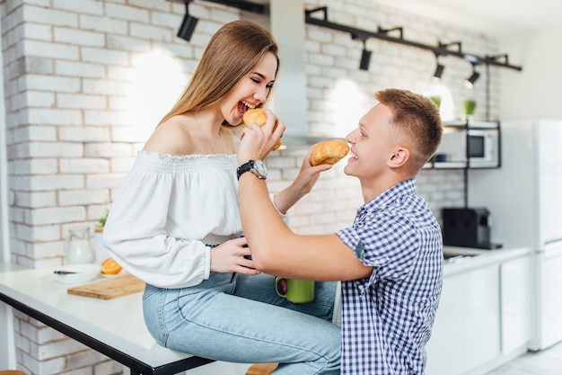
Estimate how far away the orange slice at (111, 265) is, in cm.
259.8
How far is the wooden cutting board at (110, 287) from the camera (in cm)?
228.3
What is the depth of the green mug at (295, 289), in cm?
166.5
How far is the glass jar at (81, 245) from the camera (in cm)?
270.1
